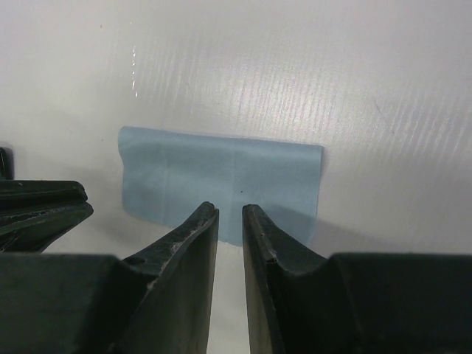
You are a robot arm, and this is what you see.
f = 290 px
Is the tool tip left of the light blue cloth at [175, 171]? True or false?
false
